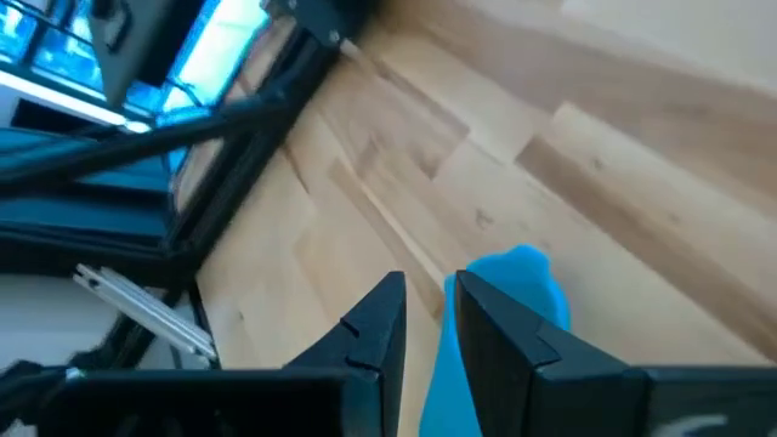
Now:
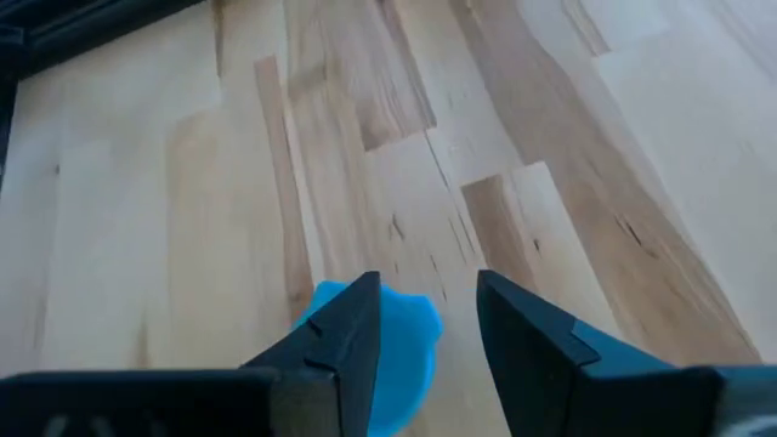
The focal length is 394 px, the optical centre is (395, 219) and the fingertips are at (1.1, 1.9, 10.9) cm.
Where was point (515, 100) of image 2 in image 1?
[517, 75]
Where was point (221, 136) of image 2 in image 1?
[329, 231]
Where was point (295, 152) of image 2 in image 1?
[382, 209]
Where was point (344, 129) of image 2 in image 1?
[407, 174]
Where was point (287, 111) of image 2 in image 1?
[363, 186]
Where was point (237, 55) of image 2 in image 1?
[313, 173]
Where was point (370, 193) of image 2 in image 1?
[450, 205]
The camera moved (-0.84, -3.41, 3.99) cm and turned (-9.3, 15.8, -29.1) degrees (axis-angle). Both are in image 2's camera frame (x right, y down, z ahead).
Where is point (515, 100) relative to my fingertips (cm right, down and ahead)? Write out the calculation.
Same point in image 1: (517, 75)
Lens distortion: small
Corrected for the turn = (517, 75) rotated by (9.3, -15.8, 29.1) degrees = (482, 65)
Parallax in y = 65 - 100 = -35 px
Pixels from centre = 65 - 219 = -154 px
Depth = (focal length × move down - pixels from centre × move ahead) / parallax = (394 × (-3.41) - (-154) × 3.99) / (-35) = (-1343.54 - (-614.46)) / (-35) = -729.08 / (-35) = 20.8 cm
Right of the camera = (x - centre x) × depth / focal length = (515 - 395) × 20.8 / 394 = 6.3 cm
Down from the camera = (y - centre y) × depth / focal length = (100 - 219) × 20.8 / 394 = -6.3 cm
From the fingertips = (right, down, depth) - fingertips = (6.3, -6.3, 20.8) - (1.1, 1.9, 10.9) = (5.2, -8.2, 9.9) cm
Between the fingers? no
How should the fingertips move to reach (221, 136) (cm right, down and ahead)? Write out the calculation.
Same point in image 1: (329, 231)
Lens distortion: small
Corrected for the turn = (329, 231) rotated by (9.3, -15.8, 29.1) degrees = (231, 101)
Parallax in y = 101 - 136 = -35 px
Pixels from centre = 101 - 219 = -118 px
Depth = (focal length × move down - pixels from centre × move ahead) / parallax = (394 × (-3.41) - (-118) × 3.99) / (-35) = (-1343.54 - (-470.82)) / (-35) = -872.72 / (-35) = 24.9 cm
Right of the camera = (x - centre x) × depth / focal length = (221 - 395) × 24.9 / 394 = -11.0 cm
Down from the camera = (y - centre y) × depth / focal length = (136 - 219) × 24.9 / 394 = -5.2 cm
From the fingertips = (right, down, depth) - fingertips = (-11.0, -5.2, 24.9) - (1.1, 1.9, 10.9) = (-12.1, -7.1, 14.0) cm
Between the fingers? no
